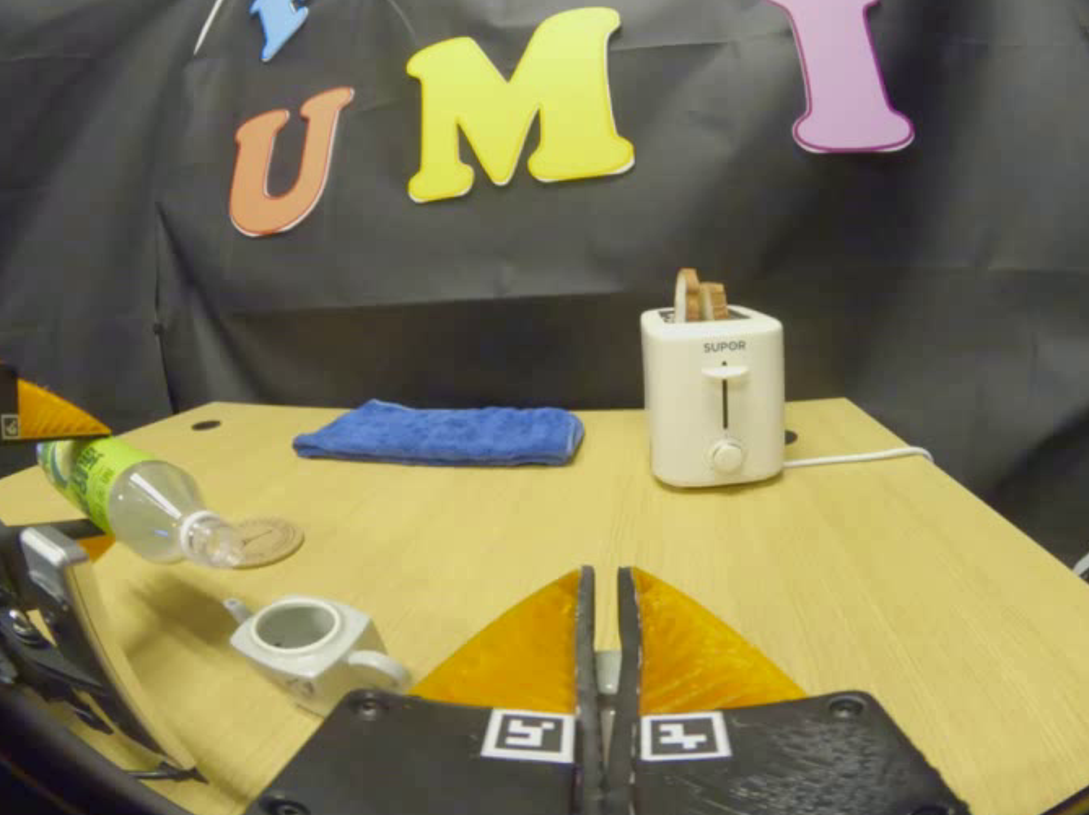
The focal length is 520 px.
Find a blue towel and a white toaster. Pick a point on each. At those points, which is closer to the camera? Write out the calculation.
Blue towel: pixel (389, 431), depth ≈ 59.0 cm
White toaster: pixel (708, 358), depth ≈ 42.9 cm
Comparison: 42.9 < 59.0
Answer: white toaster
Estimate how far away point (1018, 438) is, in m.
0.527
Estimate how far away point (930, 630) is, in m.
0.205
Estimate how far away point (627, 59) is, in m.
0.619
